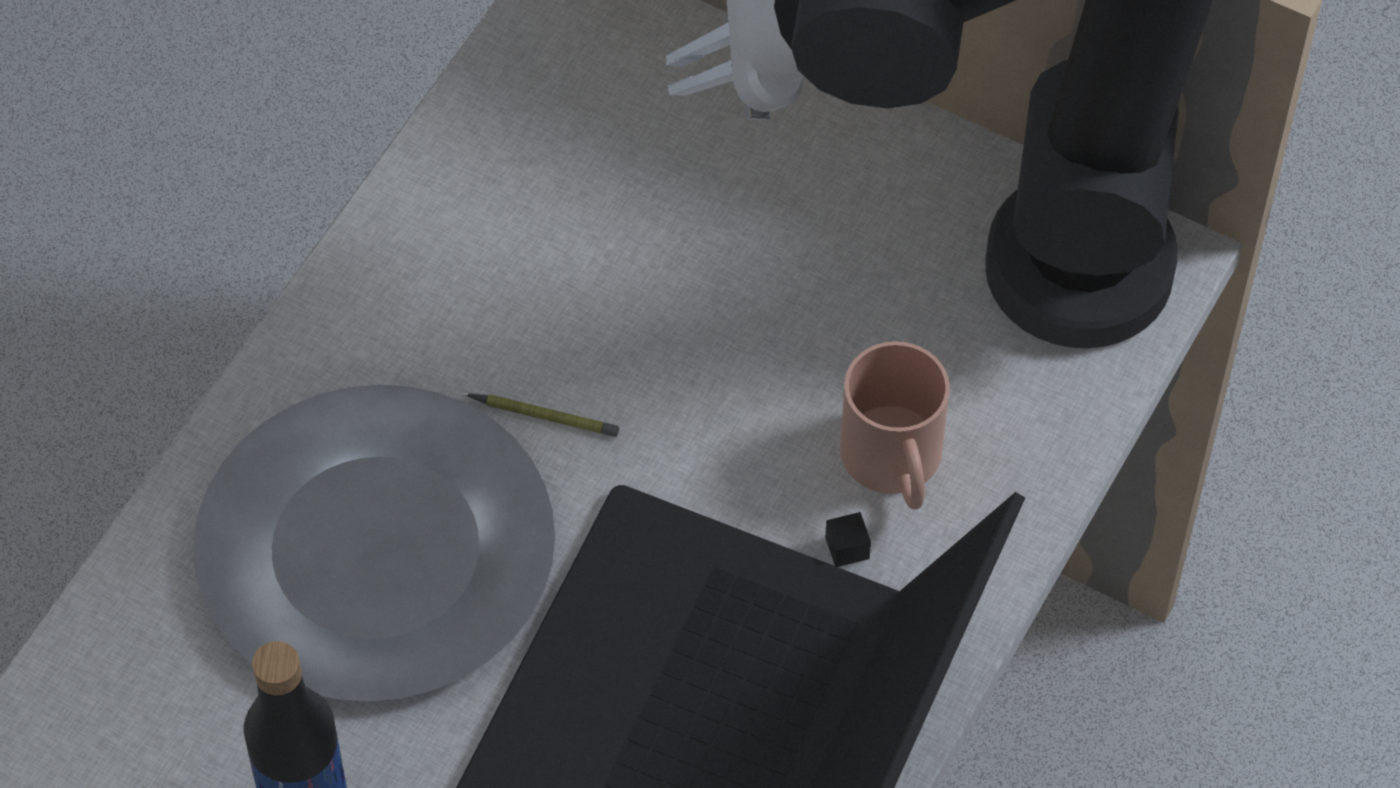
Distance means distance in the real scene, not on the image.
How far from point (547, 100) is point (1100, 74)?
0.53 meters

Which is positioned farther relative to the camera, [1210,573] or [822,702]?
[1210,573]

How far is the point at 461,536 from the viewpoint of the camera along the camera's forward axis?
104.16 inches

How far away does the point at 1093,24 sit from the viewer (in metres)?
2.48

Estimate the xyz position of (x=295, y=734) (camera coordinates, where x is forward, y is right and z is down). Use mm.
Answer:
(2386, -263, 221)

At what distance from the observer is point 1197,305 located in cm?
275.5

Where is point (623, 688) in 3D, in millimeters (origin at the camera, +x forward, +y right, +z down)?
(2574, -54, 206)

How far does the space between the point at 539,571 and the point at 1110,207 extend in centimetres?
48.0

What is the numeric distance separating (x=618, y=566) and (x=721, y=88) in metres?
0.44

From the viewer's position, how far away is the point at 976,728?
325.0 centimetres

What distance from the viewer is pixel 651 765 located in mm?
2543

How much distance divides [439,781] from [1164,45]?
0.71 m

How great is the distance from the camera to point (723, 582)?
8.586 ft

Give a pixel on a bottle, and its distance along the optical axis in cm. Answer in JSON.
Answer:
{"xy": [290, 726], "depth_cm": 238.0}

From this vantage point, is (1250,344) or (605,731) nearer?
(605,731)

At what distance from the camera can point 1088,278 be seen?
270.4 centimetres

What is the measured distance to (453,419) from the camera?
2.69m

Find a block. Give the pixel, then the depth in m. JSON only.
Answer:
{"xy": [848, 539], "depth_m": 2.621}

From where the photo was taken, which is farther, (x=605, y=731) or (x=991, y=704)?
(x=991, y=704)
